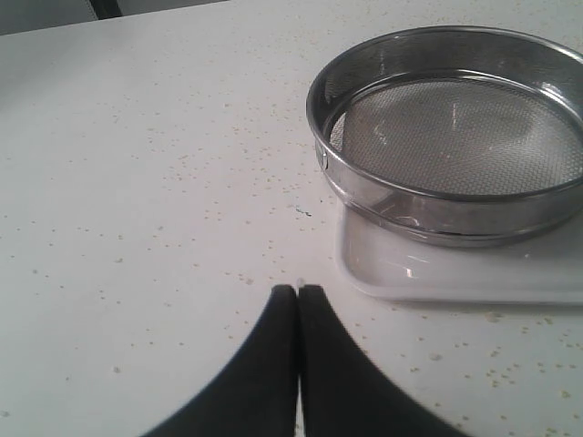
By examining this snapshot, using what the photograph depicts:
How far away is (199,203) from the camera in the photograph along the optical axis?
0.35 meters

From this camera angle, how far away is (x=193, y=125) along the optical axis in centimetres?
43.6

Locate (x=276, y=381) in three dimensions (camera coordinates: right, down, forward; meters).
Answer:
(-0.002, 0.030, 0.074)

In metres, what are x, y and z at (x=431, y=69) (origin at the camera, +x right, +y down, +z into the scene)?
(0.122, -0.112, 0.391)

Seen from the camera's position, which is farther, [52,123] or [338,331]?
[52,123]

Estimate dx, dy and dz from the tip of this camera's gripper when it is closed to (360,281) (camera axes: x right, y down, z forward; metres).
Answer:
(0.040, 0.018, 0.147)

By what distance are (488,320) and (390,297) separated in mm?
53

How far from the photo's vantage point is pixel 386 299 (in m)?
0.27

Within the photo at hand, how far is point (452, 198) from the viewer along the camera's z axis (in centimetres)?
24.4

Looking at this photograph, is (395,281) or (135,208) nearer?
(395,281)

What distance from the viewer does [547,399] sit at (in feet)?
0.71

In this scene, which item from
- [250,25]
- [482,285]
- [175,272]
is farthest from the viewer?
[250,25]

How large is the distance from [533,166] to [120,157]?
33.8cm

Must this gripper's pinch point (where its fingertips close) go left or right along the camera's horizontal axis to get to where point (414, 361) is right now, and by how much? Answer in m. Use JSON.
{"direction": "right", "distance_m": 0.063}

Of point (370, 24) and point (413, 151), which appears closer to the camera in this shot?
point (413, 151)

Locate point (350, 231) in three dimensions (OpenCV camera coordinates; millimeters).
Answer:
(40, 23, 302)

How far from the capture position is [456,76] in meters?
0.39

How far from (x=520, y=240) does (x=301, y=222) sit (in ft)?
0.46

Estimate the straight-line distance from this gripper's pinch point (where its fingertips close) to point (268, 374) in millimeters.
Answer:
44

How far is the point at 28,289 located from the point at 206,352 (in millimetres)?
147

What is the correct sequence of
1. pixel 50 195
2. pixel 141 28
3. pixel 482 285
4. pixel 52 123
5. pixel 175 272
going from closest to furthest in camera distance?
pixel 482 285, pixel 175 272, pixel 50 195, pixel 52 123, pixel 141 28

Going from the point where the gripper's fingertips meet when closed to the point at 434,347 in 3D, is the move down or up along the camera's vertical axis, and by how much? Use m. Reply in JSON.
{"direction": "down", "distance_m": 0.048}

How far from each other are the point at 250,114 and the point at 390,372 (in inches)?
10.97

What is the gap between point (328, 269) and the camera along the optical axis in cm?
28.7

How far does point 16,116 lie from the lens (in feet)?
1.65

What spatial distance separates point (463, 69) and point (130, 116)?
32.3cm

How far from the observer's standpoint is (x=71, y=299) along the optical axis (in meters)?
0.30
